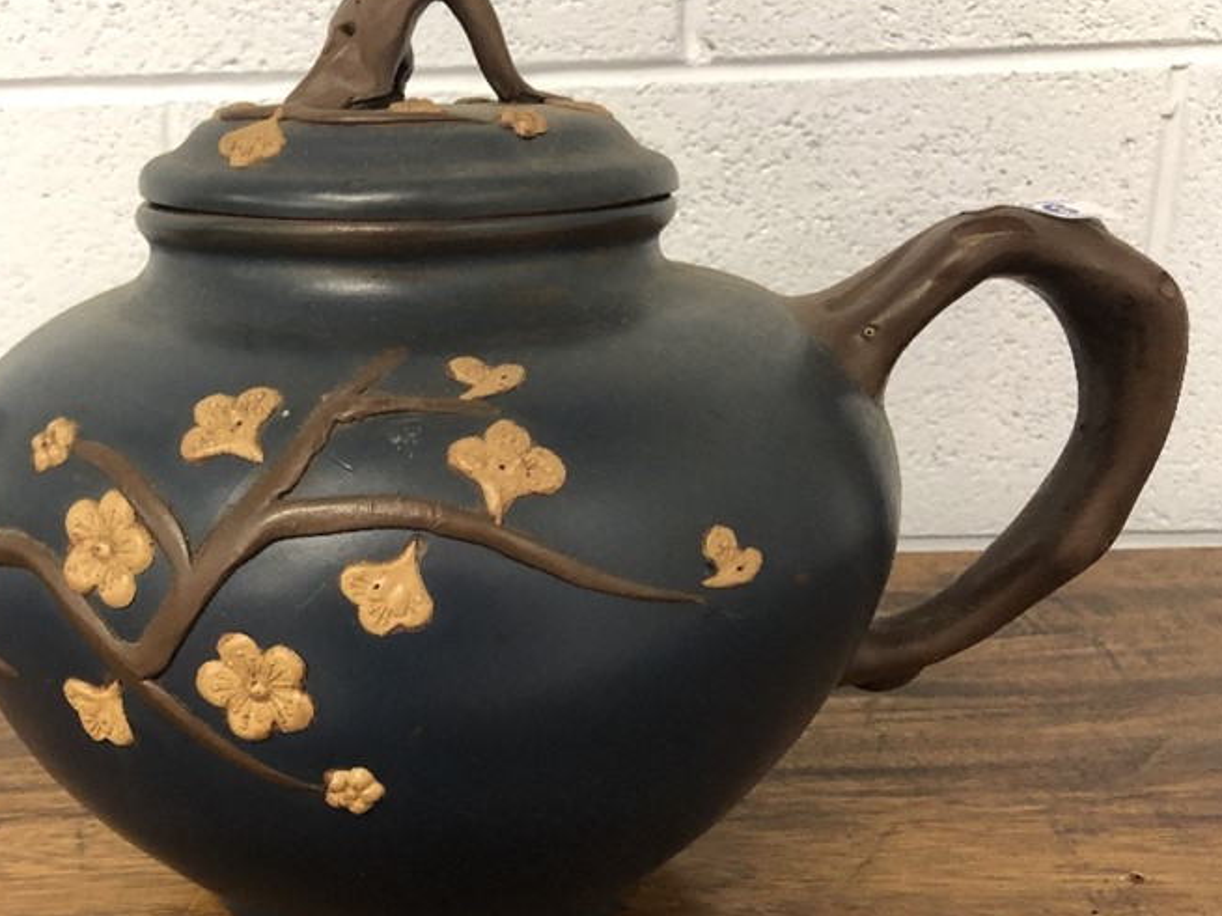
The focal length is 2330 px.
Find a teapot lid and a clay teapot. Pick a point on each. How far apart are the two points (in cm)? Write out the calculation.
Teapot lid: at (405, 135), depth ≈ 58.1 cm
Clay teapot: at (443, 500), depth ≈ 54.3 cm
Difference in the image plane ≈ 9.2 cm
Depth difference = 58.1 - 54.3 = 3.8 cm
Distance = sqrt(difference in the image plane^2 + depth difference^2) = sqrt(9.2^2 + 3.8^2) = 10.0 cm
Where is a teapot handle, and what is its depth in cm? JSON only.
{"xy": [1105, 428], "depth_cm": 64.3}
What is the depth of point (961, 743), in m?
0.765
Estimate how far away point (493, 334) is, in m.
0.569
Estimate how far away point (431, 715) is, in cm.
54.8
